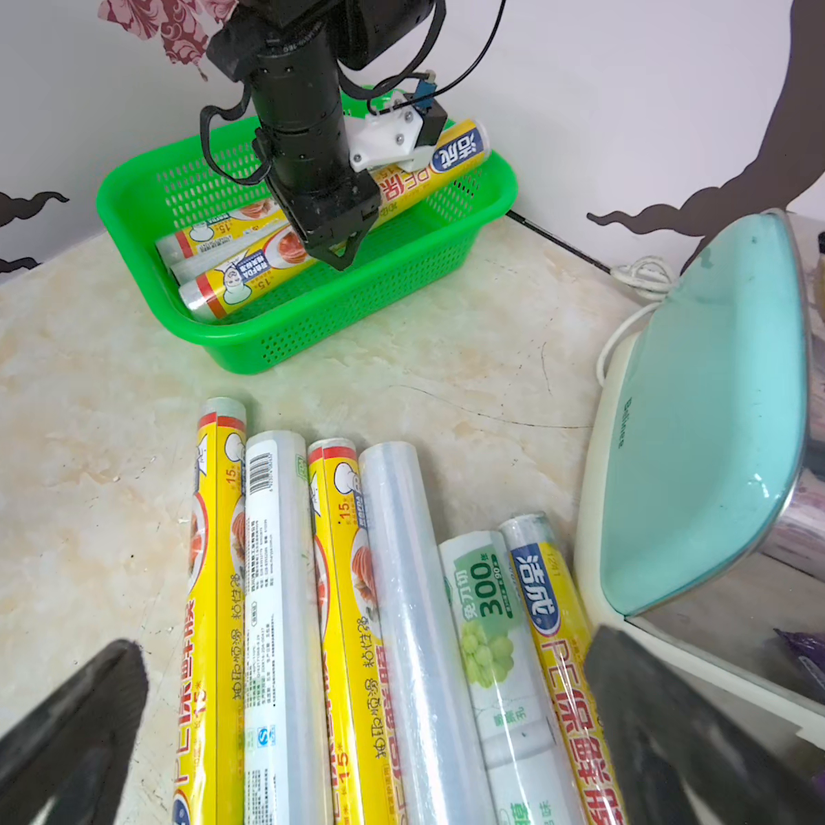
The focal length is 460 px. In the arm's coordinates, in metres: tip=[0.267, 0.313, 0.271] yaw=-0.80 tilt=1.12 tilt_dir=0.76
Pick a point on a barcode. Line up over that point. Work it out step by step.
Barcode: at (260, 474)
Going straight down, the gripper lands at: (359, 735)
Error right in the image ≈ -0.076 m
Error up in the image ≈ 0.148 m
Image right, in the arm's axes = (cos(yaw), sin(yaw)) = (cos(-0.80), sin(-0.80)) = (0.697, -0.717)
Image up, in the arm's axes = (-sin(yaw), cos(yaw)) = (0.717, 0.697)
Move = error right * image right + error up * image up = -0.076 * (0.697, -0.717) + 0.148 * (0.717, 0.697) = (0.053, 0.158) m
Goal = tip + move = (0.267, 0.313) + (0.053, 0.158) = (0.320, 0.471) m
Length of the move = sqrt(0.053^2 + 0.158^2) = 0.167 m
Lined up before moving (within 0.02 m)? 0.167 >= 0.02, so no
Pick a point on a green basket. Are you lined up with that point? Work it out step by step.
Green basket: at (327, 306)
Going straight down, the gripper lands at: (359, 735)
Error right in the image ≈ -0.034 m
Error up in the image ≈ 0.294 m
Image right, in the arm's axes = (cos(yaw), sin(yaw)) = (cos(-0.80), sin(-0.80)) = (0.697, -0.717)
Image up, in the arm's axes = (-sin(yaw), cos(yaw)) = (0.717, 0.697)
Move = error right * image right + error up * image up = -0.034 * (0.697, -0.717) + 0.294 * (0.717, 0.697) = (0.187, 0.229) m
Goal = tip + move = (0.267, 0.313) + (0.187, 0.229) = (0.454, 0.542) m
Length of the move = sqrt(0.187^2 + 0.229^2) = 0.296 m
Lined up (within 0.02 m)? 0.296 >= 0.02, so no
